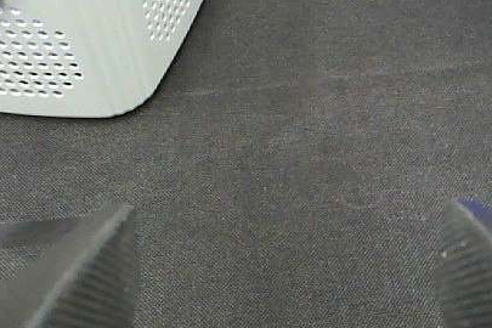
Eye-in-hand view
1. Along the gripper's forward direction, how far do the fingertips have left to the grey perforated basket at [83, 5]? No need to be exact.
25 cm
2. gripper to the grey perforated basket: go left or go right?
Left
